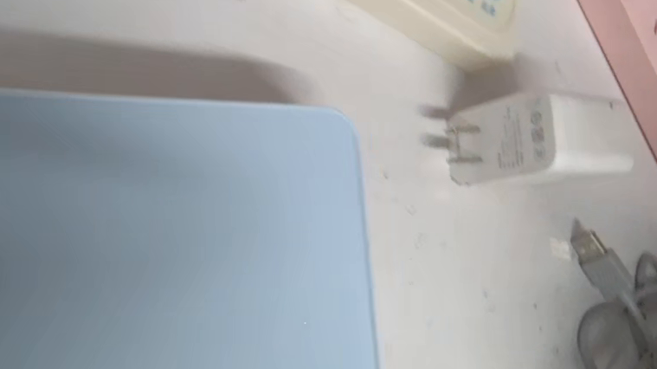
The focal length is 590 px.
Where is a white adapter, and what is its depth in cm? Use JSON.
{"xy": [531, 139], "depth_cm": 22.8}
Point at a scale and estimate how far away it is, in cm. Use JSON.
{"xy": [144, 347], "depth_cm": 15.0}
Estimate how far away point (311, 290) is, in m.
0.178
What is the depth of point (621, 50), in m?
0.334
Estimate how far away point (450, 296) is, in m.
0.255
